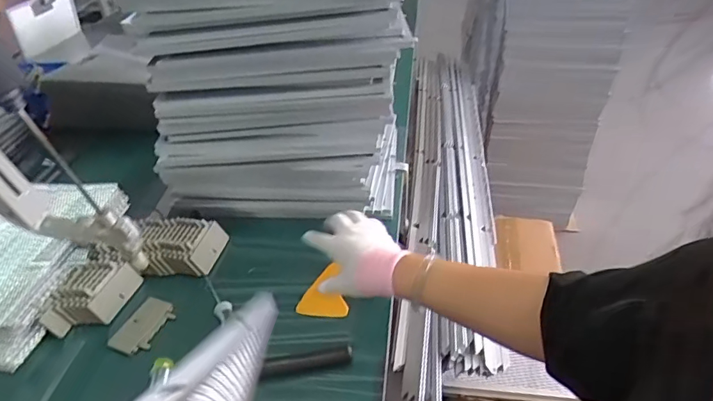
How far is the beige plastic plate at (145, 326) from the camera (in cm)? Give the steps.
Edge pixels: (168, 302), (121, 353)
True size ≈ 9.5 cm
Apparent size = sqrt((168 - 121)^2 + (353 - 302)^2) = 69 px
Focal length ≈ 480 px
Depth = focal length * true size / apparent size = 480 * 9.5 / 69 = 66.1 cm
